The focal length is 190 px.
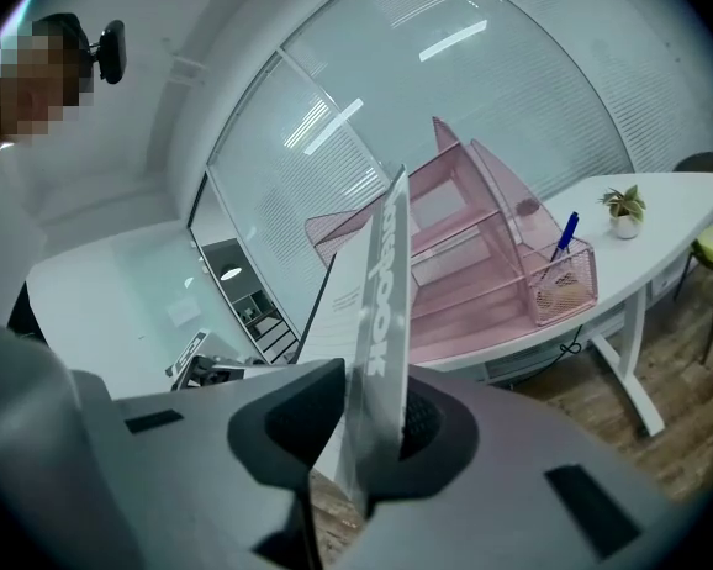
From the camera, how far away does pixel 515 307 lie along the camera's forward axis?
0.237m

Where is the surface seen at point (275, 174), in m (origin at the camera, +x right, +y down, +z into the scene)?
(-0.479, -0.646, 0.939)

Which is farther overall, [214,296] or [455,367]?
[214,296]

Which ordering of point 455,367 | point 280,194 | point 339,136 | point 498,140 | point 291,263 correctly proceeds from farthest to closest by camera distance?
point 291,263 > point 280,194 > point 339,136 > point 498,140 > point 455,367

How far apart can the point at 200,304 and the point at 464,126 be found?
2399mm

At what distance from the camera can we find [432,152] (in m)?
0.611

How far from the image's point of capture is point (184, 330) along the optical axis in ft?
4.433

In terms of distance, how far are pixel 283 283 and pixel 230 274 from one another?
3050 mm

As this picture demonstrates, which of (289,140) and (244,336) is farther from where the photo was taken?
(244,336)

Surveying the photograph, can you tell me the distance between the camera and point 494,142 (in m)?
0.496

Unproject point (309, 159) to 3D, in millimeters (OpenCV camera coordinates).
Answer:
(-247, -646, 829)

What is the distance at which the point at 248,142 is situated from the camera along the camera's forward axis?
932 millimetres

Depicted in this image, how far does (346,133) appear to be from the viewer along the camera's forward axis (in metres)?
0.710

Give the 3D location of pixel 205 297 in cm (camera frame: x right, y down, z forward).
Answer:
(-156.6, 15.8, 162.8)

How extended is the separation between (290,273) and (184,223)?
1.695m

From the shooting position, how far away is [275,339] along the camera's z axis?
8.366ft

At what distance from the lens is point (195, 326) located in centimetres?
144.7

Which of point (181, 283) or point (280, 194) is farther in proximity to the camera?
point (181, 283)

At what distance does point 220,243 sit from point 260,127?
1.875 meters

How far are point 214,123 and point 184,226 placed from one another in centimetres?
123.9

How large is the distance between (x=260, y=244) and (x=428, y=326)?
3.972 feet

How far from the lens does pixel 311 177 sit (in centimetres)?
86.1

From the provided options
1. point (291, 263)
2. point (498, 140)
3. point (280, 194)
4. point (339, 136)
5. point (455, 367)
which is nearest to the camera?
point (455, 367)
